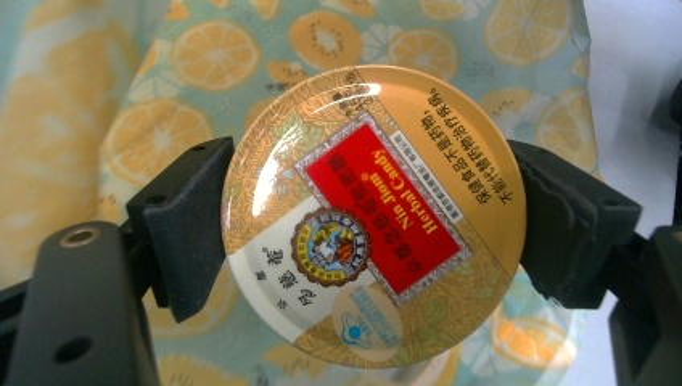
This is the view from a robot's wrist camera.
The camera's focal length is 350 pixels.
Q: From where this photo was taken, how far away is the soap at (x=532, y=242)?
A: I can't tell, because I don't see any soap.
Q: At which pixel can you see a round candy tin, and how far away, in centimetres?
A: (x=373, y=217), 7.3 centimeters
